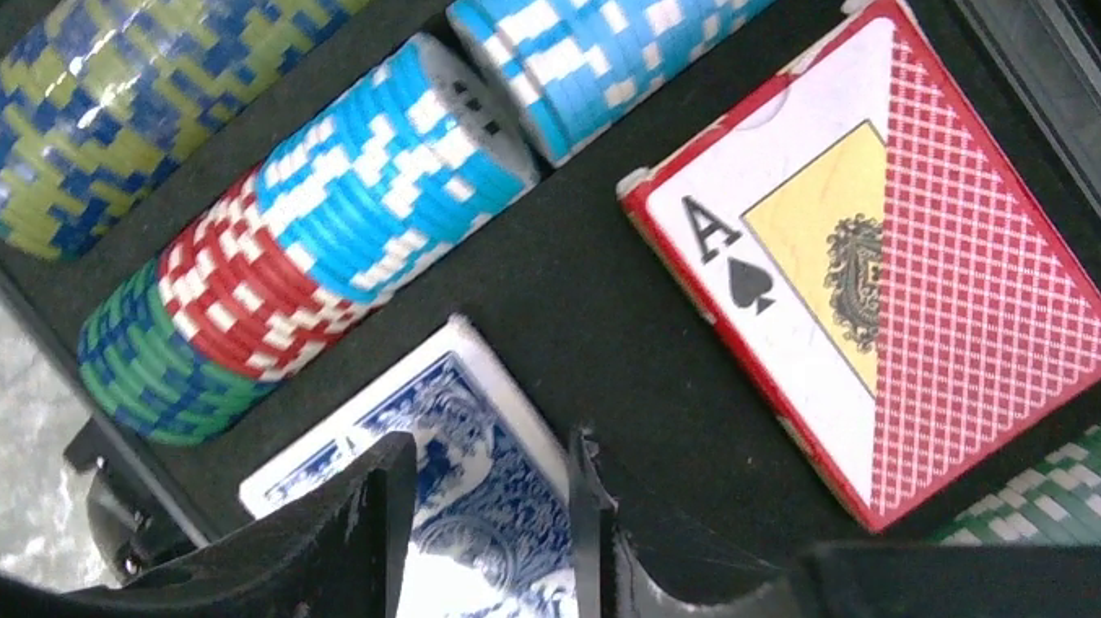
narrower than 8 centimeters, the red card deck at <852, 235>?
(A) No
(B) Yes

B

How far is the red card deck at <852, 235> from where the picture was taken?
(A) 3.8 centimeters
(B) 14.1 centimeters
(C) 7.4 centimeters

B

